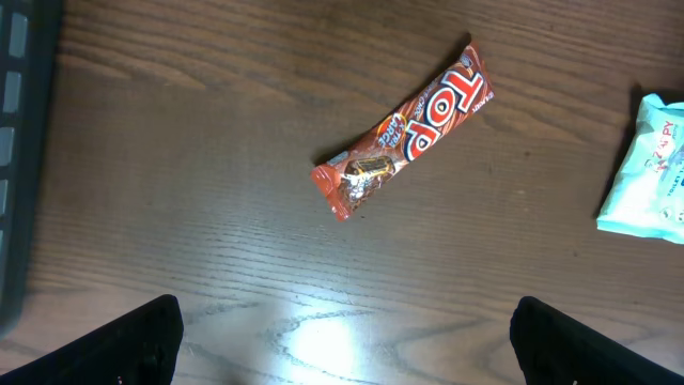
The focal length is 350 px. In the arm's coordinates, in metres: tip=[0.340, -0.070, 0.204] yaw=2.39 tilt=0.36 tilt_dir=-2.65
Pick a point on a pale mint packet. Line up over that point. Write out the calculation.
Pale mint packet: pixel (642, 210)
Going straight down, the gripper lands at: (314, 204)
Offset right in the picture ≈ 0.317 m
Offset up in the picture ≈ -0.006 m
Picture right, in the arm's axes = (cos(yaw), sin(yaw)) = (cos(2.39), sin(2.39)) = (-0.731, 0.683)
Picture up, in the arm's axes = (-sin(yaw), cos(yaw)) = (-0.683, -0.731)
Move = offset right × picture right + offset up × picture up = 0.317 × (-0.731, 0.683) + (-0.006) × (-0.683, -0.731) = (-0.228, 0.221) m
New position = tip + move = (0.340, -0.070) + (-0.228, 0.221) = (0.112, 0.151) m
Length of the move = √((-0.228)² + 0.221²) = 0.318 m
Lined up already (within 0.02 m)? 0.318 ≥ 0.02, so no
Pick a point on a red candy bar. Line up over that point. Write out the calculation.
Red candy bar: pixel (357, 171)
Going straight down, the gripper lands at: (314, 204)
Offset right in the picture ≈ 0.034 m
Offset up in the picture ≈ 0.030 m
Picture right, in the arm's axes = (cos(yaw), sin(yaw)) = (cos(2.39), sin(2.39)) = (-0.731, 0.683)
Picture up, in the arm's axes = (-sin(yaw), cos(yaw)) = (-0.683, -0.731)
Move = offset right × picture right + offset up × picture up = 0.034 × (-0.731, 0.683) + 0.030 × (-0.683, -0.731) = (-0.045, 0.001) m
New position = tip + move = (0.340, -0.070) + (-0.045, 0.001) = (0.295, -0.069) m
Length of the move = √((-0.045)² + 0.001²) = 0.045 m
Lined up already (within 0.02 m)? 0.045 ≥ 0.02, so no
